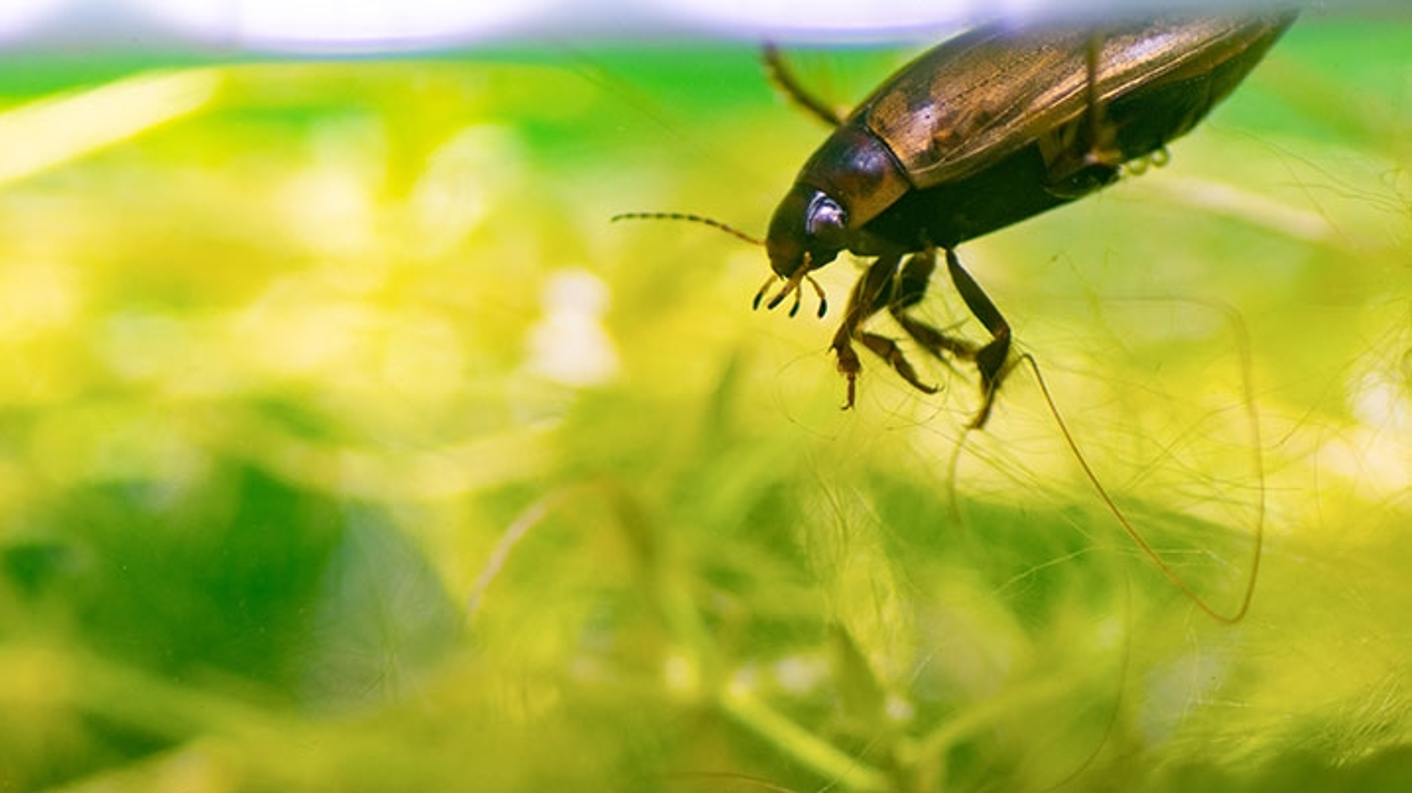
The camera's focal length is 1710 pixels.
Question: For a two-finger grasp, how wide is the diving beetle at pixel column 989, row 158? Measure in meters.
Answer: 0.016 meters

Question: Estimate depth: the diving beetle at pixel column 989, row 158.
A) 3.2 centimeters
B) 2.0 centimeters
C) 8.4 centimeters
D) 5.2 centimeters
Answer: C

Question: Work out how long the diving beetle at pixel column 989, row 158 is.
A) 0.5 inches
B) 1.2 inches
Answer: B

